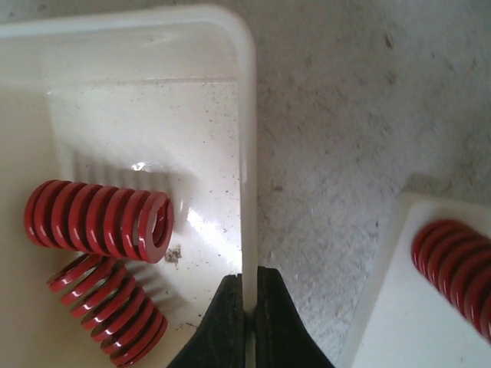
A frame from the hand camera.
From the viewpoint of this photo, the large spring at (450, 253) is 4 inches away.
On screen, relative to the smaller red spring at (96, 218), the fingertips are lower.
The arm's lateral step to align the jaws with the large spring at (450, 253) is 3 inches right.
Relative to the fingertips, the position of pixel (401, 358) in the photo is lower.
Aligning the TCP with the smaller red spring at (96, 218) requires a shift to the left.
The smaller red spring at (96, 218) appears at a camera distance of 5 inches.
